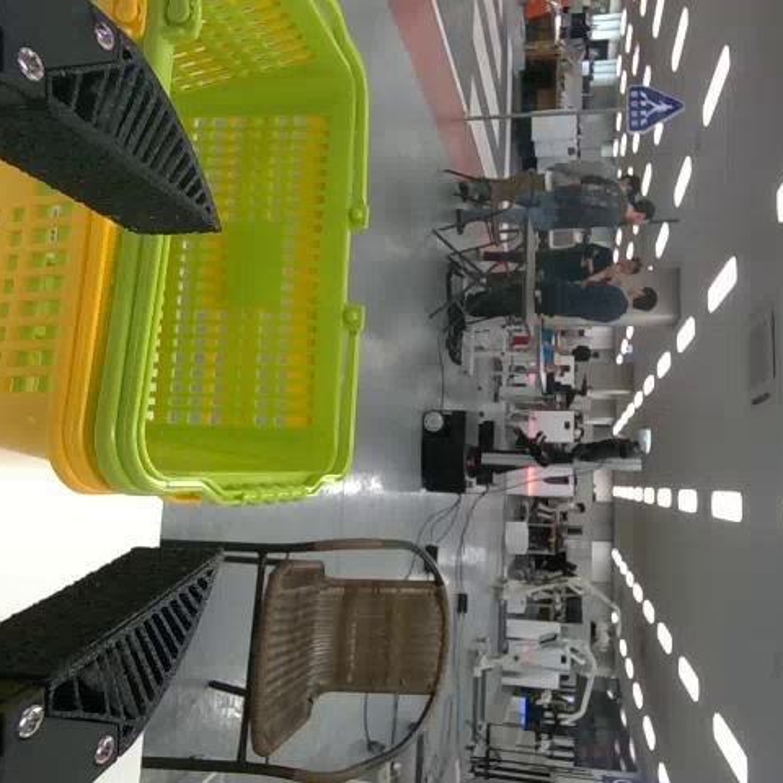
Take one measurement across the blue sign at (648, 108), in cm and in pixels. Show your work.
Real size ≈ 50.0 cm
Opposite edges: (627, 108), (682, 108)
Apparent size = 682 − 627 = 55 px
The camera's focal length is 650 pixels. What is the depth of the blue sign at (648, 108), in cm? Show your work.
Depth = focal length × real size / apparent size = 650 × 50.0 / 55 = 590.9 cm
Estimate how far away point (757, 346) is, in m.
5.550
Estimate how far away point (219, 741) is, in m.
2.001
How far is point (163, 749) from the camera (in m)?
1.753
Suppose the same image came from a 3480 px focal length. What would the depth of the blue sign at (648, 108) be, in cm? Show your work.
Depth = focal length × real size / apparent size = 3480 × 50.0 / 55 = 3163.6 cm
